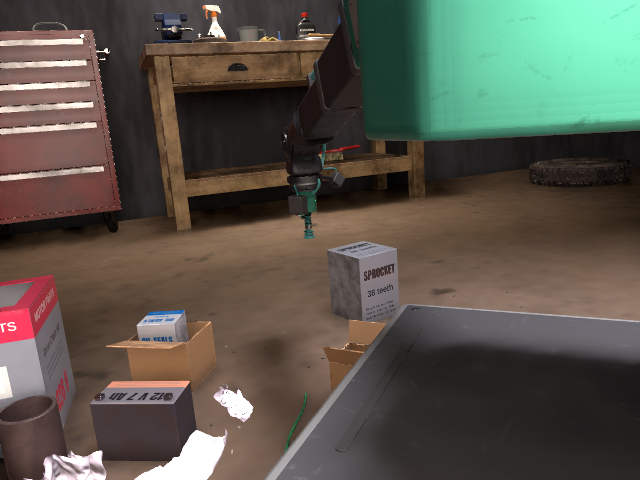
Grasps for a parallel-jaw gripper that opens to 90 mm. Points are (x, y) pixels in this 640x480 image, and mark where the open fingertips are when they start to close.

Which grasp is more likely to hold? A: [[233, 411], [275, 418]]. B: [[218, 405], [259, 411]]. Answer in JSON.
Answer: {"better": "B", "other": "finger_hits_object"}

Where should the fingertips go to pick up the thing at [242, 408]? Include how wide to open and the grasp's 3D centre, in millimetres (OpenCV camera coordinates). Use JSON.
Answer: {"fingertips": [[215, 417], [252, 402]], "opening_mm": 72, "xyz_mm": [-149, 293, 923]}

